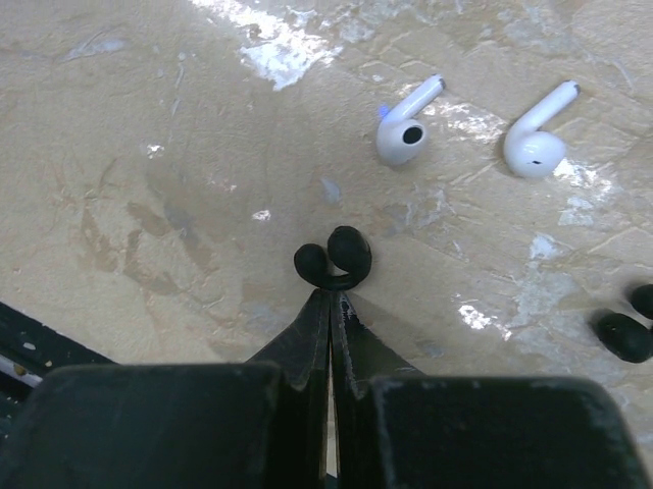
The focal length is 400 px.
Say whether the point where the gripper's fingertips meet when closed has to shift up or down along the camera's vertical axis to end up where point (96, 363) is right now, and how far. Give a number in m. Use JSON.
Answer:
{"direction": "down", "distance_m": 0.034}

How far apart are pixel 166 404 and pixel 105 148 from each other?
0.152 m

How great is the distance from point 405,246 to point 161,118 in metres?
0.101

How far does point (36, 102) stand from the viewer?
0.154 metres

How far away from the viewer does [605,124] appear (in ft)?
0.416

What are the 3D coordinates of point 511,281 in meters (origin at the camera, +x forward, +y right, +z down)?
(0.141, 0.063, 0.011)

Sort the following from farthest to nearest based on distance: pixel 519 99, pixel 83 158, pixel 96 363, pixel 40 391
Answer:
pixel 96 363 > pixel 83 158 > pixel 519 99 > pixel 40 391

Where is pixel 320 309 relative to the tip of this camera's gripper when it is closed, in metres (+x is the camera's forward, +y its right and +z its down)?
(-0.030, -0.003, -0.001)

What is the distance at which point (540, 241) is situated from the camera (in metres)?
0.137

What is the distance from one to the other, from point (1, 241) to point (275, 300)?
0.122 meters

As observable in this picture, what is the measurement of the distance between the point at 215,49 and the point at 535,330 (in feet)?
0.497

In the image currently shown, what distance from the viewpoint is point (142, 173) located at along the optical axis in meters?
0.153

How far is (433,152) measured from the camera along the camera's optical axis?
13.6cm

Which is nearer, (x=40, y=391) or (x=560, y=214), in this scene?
(x=40, y=391)

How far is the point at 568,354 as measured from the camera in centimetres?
14.3

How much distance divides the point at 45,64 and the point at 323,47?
0.352ft

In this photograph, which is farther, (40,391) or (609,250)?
(609,250)

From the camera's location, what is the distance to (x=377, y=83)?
134mm

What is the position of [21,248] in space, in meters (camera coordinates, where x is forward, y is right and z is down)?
(0.168, -0.133, -0.001)

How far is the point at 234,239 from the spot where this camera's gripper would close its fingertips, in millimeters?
43

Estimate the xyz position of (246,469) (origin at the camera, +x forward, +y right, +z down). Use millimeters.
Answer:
(30, -7, 16)

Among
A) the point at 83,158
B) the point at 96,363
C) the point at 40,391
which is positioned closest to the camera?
the point at 40,391

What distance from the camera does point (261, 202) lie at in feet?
0.488

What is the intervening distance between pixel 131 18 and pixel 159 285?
100 millimetres

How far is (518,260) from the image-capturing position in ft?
0.457

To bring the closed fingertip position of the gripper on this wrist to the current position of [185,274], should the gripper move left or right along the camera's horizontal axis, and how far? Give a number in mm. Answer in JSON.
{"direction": "left", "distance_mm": 58}

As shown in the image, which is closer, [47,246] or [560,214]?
[560,214]
